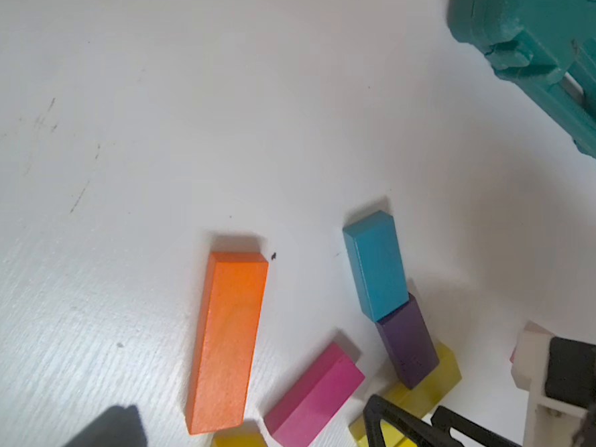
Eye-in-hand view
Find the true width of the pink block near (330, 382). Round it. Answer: Best guess: 3 cm.
